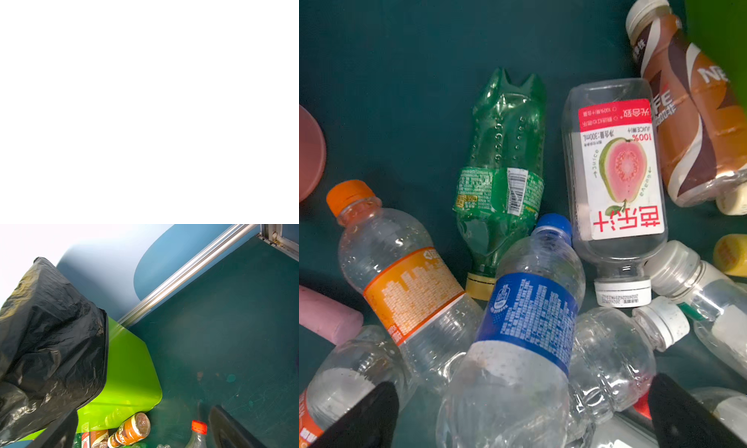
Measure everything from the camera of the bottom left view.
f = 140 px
[request] Tell me the sideways offset of the bin at (128,371) relative to the end effector.
[reply] Left: 21 millimeters.
[request] How far must I push the gripper forward so the fingertips line up with the bin at (128,371)?
[reply] 193 millimeters.
